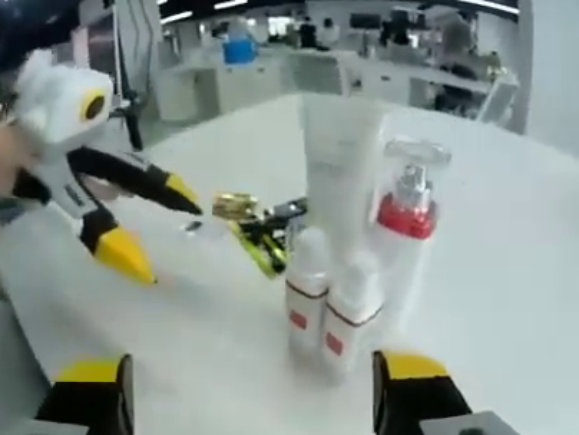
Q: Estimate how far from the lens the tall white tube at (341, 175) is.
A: The tall white tube at (341, 175) sits about 196 mm away.
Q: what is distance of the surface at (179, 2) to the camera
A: Maybe 3965 mm.
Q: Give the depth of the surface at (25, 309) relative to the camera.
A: About 256 mm.
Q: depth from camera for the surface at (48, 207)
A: Around 474 mm.
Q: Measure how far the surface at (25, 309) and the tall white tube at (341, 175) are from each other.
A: Approximately 388 mm.
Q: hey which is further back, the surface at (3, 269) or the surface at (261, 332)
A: The surface at (3, 269) sits farther back.
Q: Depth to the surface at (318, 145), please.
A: It's about 198 mm away.
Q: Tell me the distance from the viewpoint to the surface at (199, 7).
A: The depth is 4119 mm.
